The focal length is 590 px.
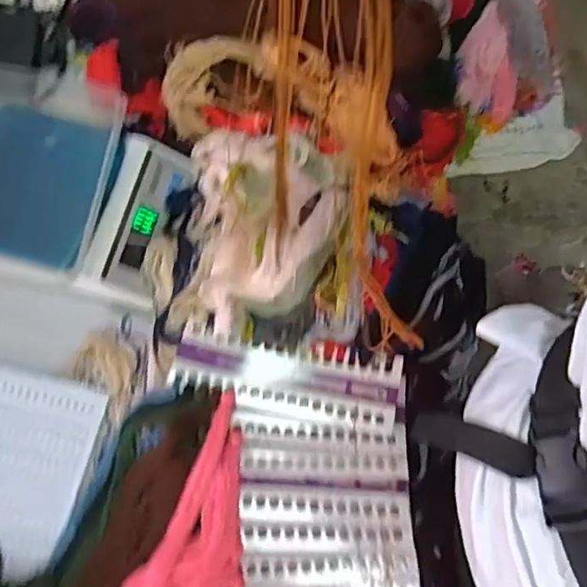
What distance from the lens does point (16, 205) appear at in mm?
677

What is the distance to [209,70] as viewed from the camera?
70.6 cm

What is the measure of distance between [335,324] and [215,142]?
267 millimetres

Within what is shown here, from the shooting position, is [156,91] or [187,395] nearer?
[187,395]

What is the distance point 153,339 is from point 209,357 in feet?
0.244

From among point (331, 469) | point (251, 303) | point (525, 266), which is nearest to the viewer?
point (331, 469)

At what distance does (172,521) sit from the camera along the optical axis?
22.33 inches

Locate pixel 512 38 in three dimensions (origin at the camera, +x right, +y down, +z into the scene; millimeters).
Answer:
(543, -625, 1415)

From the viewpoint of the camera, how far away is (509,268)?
4.617ft

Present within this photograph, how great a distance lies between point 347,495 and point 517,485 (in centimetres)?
28.4

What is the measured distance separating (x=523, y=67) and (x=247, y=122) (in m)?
1.023

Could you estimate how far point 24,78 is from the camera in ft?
2.192

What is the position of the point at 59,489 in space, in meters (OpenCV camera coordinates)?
(-0.246, 0.209, 0.644)

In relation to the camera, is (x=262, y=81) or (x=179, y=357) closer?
(x=179, y=357)

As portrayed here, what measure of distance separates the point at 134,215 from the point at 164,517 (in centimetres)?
33.8

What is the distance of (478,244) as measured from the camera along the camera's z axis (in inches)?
54.90

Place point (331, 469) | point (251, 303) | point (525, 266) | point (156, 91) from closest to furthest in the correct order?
point (331, 469) < point (251, 303) < point (156, 91) < point (525, 266)

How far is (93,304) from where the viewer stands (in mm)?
709

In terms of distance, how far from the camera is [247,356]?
0.646m

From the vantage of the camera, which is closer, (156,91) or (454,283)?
(454,283)

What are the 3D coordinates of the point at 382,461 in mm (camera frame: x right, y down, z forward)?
(93, 172, 594)

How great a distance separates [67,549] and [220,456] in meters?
0.194

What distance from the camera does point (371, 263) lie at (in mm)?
680
